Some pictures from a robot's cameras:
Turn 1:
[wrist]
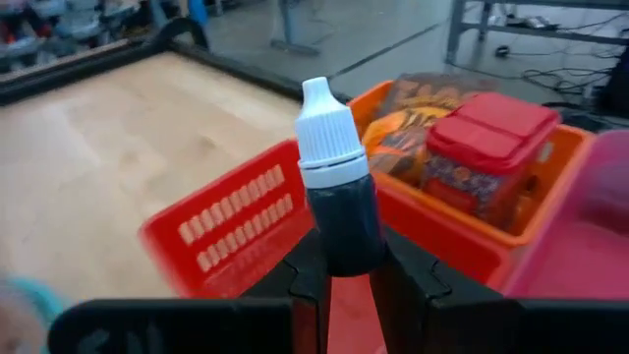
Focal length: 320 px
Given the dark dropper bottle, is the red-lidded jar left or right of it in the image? right
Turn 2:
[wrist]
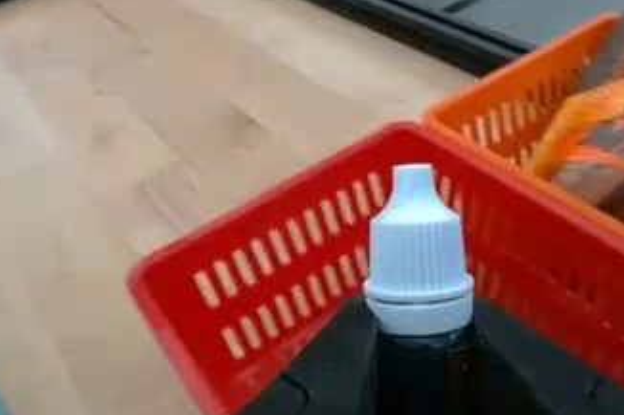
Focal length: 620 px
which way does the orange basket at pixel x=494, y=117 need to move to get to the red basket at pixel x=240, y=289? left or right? left
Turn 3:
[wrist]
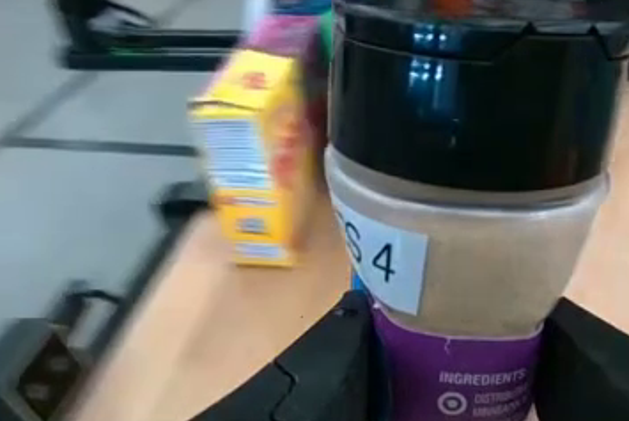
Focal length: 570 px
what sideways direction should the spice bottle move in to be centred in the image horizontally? left
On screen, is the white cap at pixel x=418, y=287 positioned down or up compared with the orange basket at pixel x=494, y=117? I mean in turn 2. down
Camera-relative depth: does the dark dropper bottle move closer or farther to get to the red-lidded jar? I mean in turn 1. farther
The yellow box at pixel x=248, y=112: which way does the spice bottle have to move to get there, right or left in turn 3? left
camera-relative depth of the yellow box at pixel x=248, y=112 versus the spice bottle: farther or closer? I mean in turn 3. farther
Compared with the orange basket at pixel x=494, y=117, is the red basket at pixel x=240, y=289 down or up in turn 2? down
